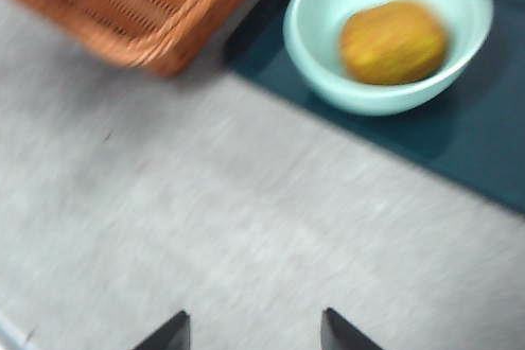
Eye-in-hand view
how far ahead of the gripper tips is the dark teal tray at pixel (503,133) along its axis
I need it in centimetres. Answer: Still 20.9 centimetres.
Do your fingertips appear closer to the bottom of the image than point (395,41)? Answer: Yes.
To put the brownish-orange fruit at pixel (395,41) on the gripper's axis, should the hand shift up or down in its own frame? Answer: In the end effector's frame, pointing straight at the brownish-orange fruit at pixel (395,41) requires the gripper to move up.
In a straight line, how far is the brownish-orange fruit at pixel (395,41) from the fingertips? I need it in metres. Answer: Around 0.247 metres to the brownish-orange fruit at pixel (395,41).
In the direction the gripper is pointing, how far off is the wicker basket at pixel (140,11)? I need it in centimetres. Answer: The wicker basket at pixel (140,11) is 34.7 centimetres ahead.
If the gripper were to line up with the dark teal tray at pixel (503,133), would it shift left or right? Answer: Easy: right.
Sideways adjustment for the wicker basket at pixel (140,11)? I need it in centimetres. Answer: About 9.8 centimetres to the left.
